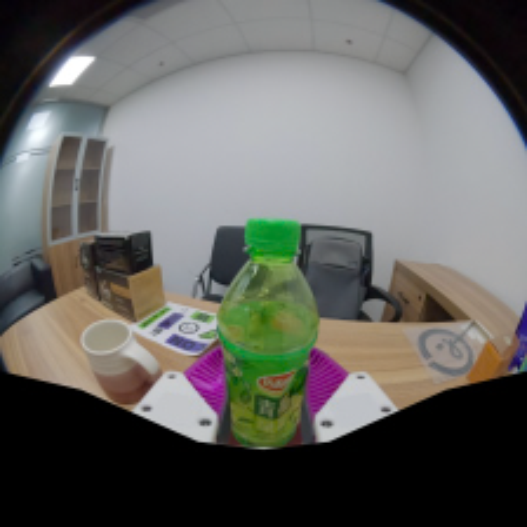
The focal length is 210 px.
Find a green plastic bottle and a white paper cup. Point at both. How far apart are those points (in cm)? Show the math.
Green plastic bottle: pixel (264, 330), depth ≈ 8.6 cm
White paper cup: pixel (109, 358), depth ≈ 14.1 cm
Gap across the image ≈ 16.9 cm
Depth gap = 14.1 - 8.6 = 5.5 cm
Distance = √(gap across the image² + depth gap²) = √(16.9² + 5.5²) = 17.8 cm
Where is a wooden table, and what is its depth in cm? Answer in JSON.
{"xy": [377, 354], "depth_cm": 28.2}
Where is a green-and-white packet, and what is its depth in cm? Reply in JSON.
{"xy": [172, 328], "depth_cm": 33.7}
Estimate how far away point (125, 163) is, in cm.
164.7
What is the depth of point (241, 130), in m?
1.368
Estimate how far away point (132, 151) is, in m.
1.600
